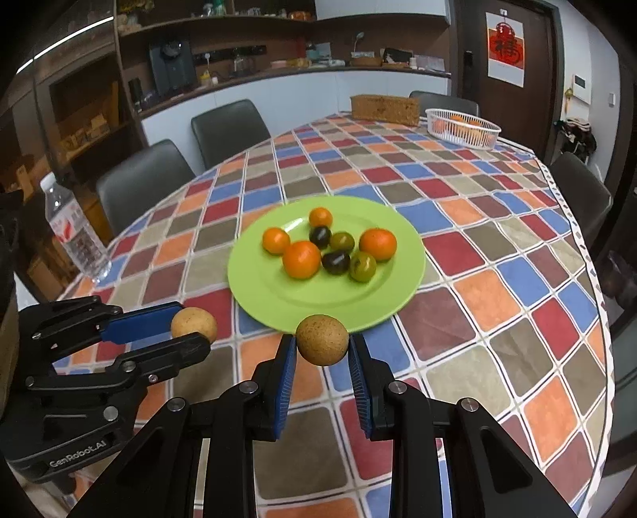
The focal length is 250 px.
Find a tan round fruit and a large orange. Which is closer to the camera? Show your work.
Tan round fruit: pixel (321, 337), depth ≈ 11.3 cm
Large orange: pixel (301, 258), depth ≈ 24.0 cm
Comparison: 11.3 < 24.0
Closer: tan round fruit
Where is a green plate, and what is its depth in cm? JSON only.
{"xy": [275, 299], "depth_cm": 23.5}
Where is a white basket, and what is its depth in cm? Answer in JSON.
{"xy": [478, 135], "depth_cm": 54.0}
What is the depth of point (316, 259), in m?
0.245
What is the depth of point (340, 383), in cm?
18.5
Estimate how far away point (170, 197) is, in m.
0.489
